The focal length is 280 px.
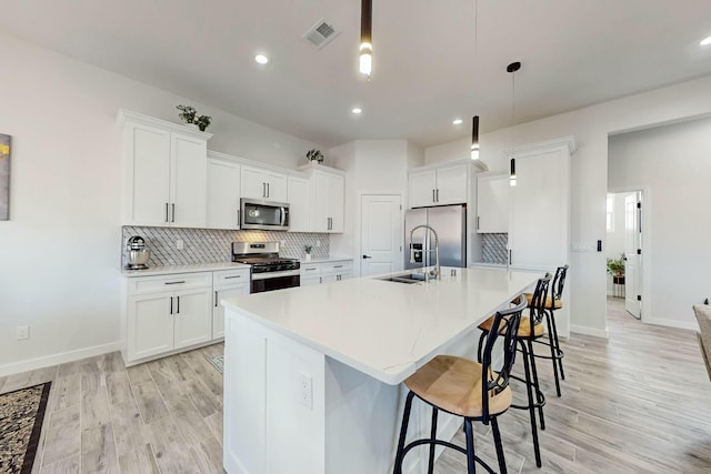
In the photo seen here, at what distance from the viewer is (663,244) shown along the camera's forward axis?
3.99 metres

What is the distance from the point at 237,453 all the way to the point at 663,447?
248cm

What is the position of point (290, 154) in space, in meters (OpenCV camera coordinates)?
(-1.11, -1.40, 4.75)

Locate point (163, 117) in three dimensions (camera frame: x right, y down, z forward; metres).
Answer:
(-2.30, -1.44, 3.34)

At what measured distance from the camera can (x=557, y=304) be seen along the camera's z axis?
2.57 meters

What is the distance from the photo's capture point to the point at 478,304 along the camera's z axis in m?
1.46

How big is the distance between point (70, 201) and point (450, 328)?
12.2 ft

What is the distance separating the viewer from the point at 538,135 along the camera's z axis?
4117 millimetres

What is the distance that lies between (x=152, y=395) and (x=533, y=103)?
201 inches

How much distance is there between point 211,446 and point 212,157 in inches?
120

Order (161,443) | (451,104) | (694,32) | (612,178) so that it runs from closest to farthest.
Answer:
(161,443) < (694,32) < (451,104) < (612,178)

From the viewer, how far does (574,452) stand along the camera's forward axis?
164 centimetres

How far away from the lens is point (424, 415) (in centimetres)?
150

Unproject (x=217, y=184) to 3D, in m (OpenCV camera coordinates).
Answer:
(-1.76, -0.66, 3.54)

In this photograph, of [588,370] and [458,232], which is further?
[458,232]

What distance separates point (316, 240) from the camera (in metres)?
5.07

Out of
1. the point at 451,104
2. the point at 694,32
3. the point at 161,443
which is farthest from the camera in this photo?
the point at 451,104

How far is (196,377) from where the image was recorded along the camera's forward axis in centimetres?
247

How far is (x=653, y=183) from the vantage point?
160 inches

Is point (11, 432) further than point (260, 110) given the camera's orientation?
No

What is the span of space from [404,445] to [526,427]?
1.07 m

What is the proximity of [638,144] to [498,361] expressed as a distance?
13.8 feet

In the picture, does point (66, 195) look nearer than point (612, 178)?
Yes
